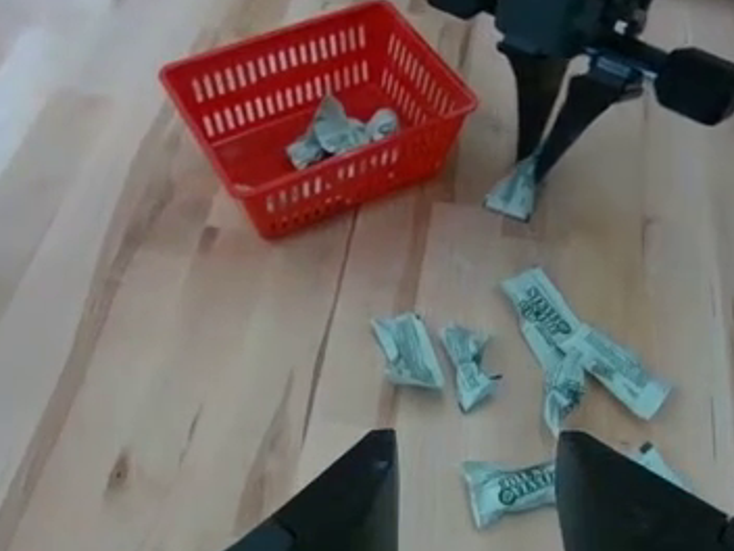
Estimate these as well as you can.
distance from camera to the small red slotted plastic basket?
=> 41.8 cm.
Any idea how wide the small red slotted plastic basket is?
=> 15.6 cm.
